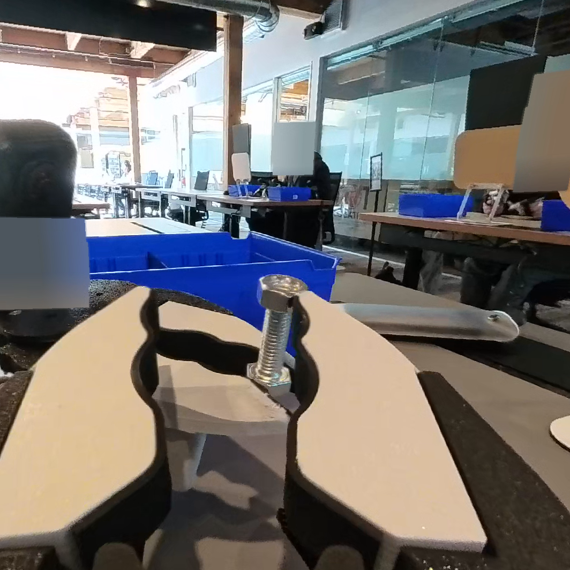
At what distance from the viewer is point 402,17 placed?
4.985 metres

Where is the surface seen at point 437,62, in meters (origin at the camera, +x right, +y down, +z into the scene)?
(1.432, -2.150, 4.822)

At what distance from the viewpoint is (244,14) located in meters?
5.114

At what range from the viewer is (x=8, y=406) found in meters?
0.074

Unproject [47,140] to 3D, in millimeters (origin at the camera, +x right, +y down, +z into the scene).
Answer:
(-104, -61, 181)

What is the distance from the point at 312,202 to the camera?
350.0 cm

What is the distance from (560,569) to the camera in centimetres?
5.9

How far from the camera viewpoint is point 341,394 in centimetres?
8.6

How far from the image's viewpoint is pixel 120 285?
22.9 cm

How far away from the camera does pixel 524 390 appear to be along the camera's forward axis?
402 mm

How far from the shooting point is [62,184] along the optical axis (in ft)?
0.639
